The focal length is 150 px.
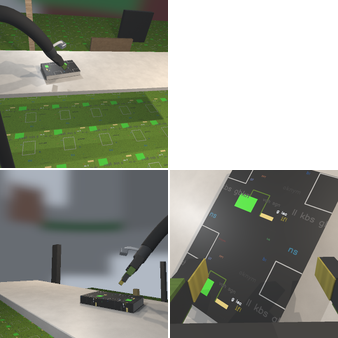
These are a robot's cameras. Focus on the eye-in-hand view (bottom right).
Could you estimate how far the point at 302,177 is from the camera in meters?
0.19

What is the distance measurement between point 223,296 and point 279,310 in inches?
2.77

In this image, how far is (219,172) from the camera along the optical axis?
27.0cm

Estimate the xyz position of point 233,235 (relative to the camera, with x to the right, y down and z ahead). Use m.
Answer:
(-0.028, -0.025, 0.204)

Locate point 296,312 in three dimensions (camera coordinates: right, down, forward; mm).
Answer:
(54, 76, 194)

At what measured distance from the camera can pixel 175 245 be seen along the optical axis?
0.27m

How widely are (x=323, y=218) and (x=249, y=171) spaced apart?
122 mm

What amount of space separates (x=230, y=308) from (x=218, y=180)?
0.698ft

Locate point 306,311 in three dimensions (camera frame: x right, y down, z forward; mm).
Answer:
(66, 74, 191)

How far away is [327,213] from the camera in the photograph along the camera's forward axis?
0.573 ft

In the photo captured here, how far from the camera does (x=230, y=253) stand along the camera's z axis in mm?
200

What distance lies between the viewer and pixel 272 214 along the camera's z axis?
194 millimetres

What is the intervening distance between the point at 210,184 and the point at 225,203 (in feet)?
0.27

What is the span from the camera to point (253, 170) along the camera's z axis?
0.701 feet

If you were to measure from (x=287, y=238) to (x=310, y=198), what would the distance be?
57 mm

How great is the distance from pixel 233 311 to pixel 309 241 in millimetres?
122

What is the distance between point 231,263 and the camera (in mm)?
197

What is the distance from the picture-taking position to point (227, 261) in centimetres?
20.0
